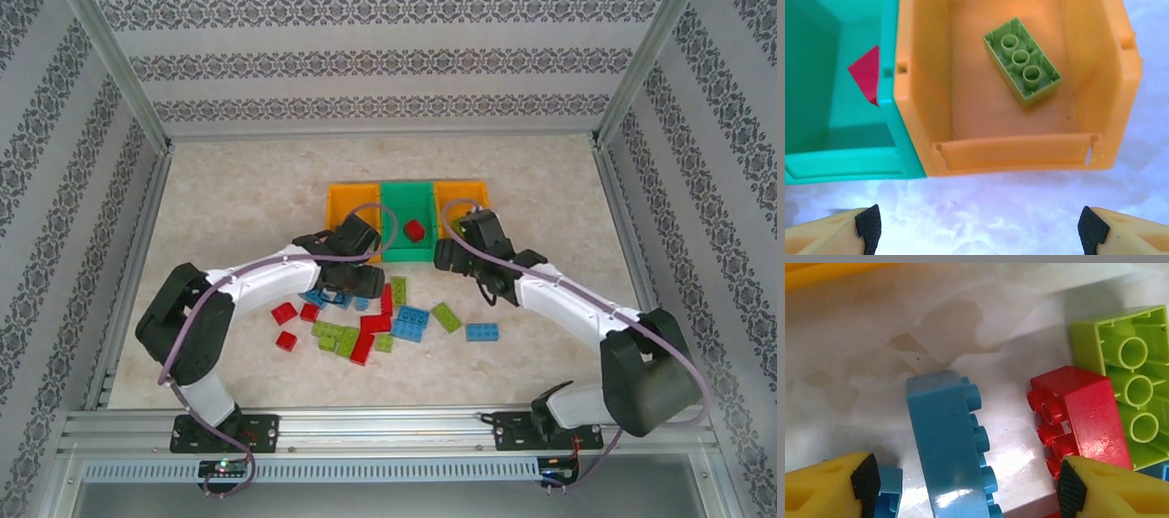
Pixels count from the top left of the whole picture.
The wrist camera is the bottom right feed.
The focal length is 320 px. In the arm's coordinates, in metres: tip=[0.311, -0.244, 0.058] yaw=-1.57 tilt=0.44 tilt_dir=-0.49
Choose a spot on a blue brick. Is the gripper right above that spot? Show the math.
Blue brick: at (950, 464)
Where the gripper would land: (959, 453)
Offset right in the picture ≈ -0.003 m
Offset up in the picture ≈ -0.003 m
Picture right, in the arm's axes = (cos(yaw), sin(yaw)) = (cos(-1.57), sin(-1.57)) = (0.001, -1.000)
Picture up, in the arm's axes = (-sin(yaw), cos(yaw)) = (1.000, 0.001)
Move = offset right * picture right + offset up * picture up = -0.003 * (0.001, -1.000) + (-0.003) * (1.000, 0.001) = (-0.003, 0.003) m
Target = tip + move = (0.311, -0.244) + (-0.003, 0.003) = (0.308, -0.241) m
Length of the move = sqrt((-0.003)^2 + 0.003^2) = 0.004 m
Lined up (within 0.02 m)? 0.004 < 0.02, so yes
